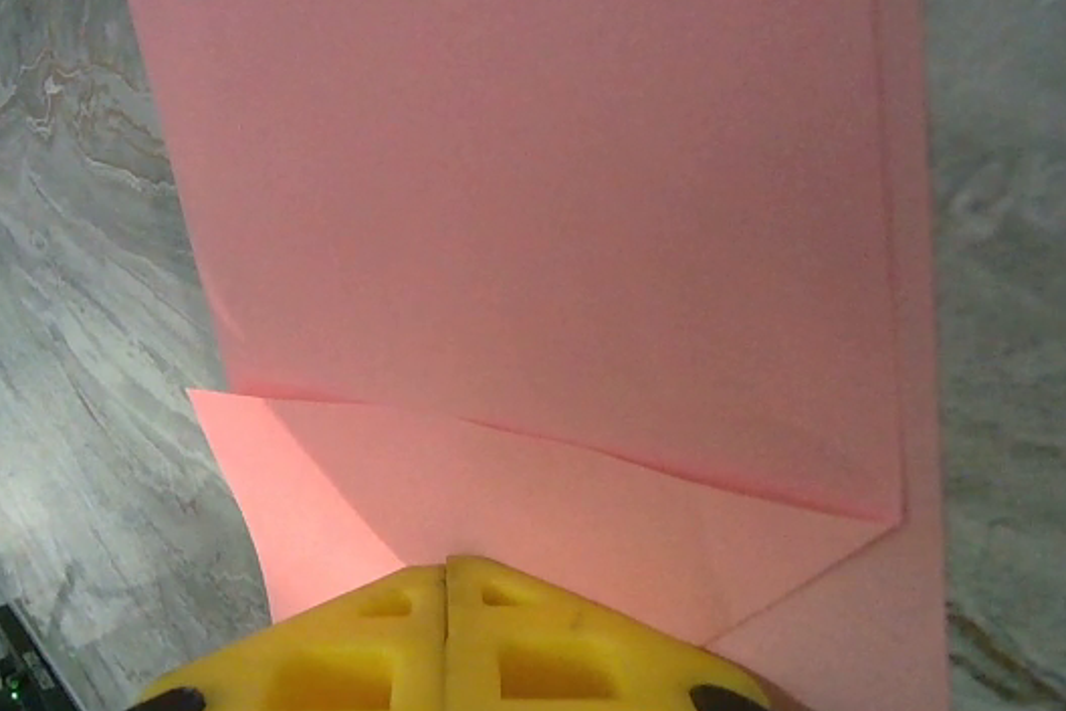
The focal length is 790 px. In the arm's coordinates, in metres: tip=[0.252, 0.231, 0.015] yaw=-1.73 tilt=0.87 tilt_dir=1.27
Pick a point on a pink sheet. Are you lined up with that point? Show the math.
Pink sheet: at (542, 104)
Where the gripper would land if lowered straight down: (464, 590)
Error right in the image ≈ 0.012 m
Error up in the image ≈ 0.059 m
Image right, in the arm's axes = (cos(yaw), sin(yaw)) = (cos(-1.73), sin(-1.73)) = (-0.159, -0.987)
Image up, in the arm's axes = (-sin(yaw), cos(yaw)) = (0.987, -0.159)
Move = error right · image right + error up · image up = 0.012 · (-0.159, -0.987) + 0.059 · (0.987, -0.159) = (0.056, -0.021) m
Target = tip + move = (0.252, 0.231) + (0.056, -0.021) = (0.308, 0.210) m
Length of the move = √(0.056² + (-0.021)²) = 0.060 m
Lined up (within 0.02 m)? 0.060 ≥ 0.02, so no
